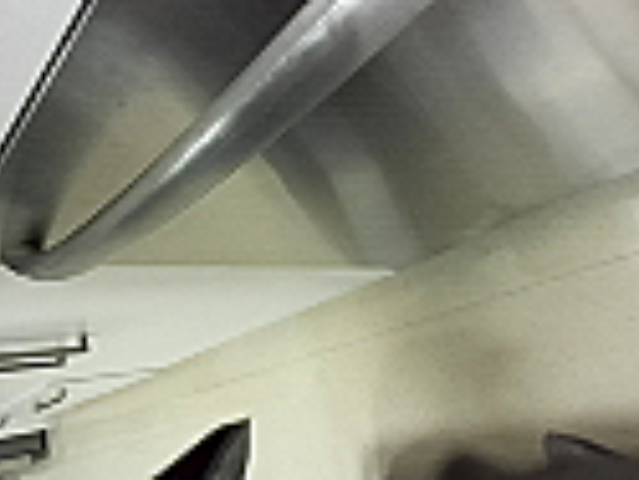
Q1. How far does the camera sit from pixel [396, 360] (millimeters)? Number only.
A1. 1014

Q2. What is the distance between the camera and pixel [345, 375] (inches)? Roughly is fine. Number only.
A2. 44

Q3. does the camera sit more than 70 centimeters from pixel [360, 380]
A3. yes

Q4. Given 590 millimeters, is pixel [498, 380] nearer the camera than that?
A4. no

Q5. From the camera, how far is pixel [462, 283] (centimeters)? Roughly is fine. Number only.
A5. 92

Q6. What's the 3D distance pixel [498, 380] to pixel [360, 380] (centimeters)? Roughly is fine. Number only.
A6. 33

